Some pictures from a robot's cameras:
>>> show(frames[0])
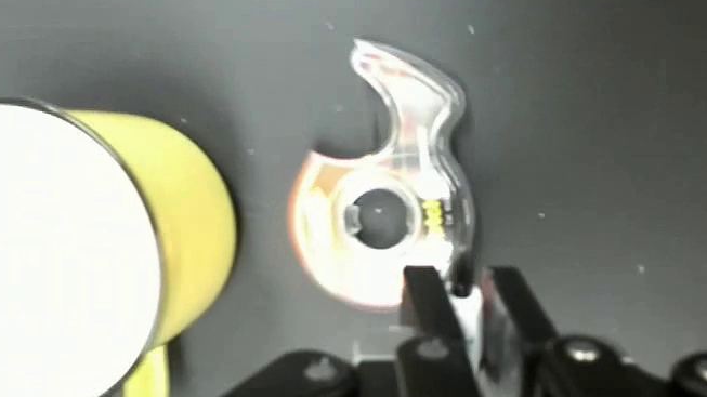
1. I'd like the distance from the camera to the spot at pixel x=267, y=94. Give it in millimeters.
298 mm
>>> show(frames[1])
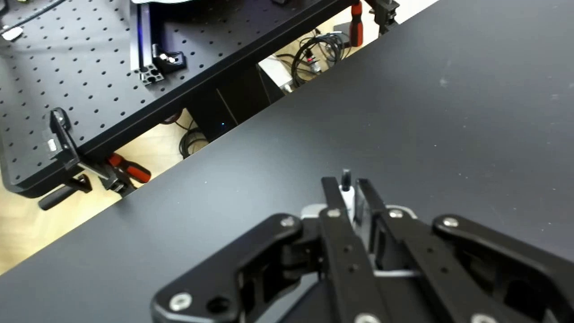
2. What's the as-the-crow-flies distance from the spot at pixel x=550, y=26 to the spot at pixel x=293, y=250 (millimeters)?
538 mm
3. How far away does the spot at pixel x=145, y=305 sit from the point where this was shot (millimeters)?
387 mm
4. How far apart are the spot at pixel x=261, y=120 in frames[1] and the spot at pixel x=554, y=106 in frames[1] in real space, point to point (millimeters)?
371 mm
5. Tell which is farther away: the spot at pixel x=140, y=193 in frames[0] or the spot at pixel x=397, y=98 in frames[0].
the spot at pixel x=397, y=98 in frames[0]
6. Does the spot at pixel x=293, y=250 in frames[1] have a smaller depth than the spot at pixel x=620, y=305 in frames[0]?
yep
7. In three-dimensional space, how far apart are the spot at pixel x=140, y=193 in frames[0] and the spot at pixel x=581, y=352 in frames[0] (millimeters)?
135 mm
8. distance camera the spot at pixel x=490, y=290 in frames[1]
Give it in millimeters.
111 mm
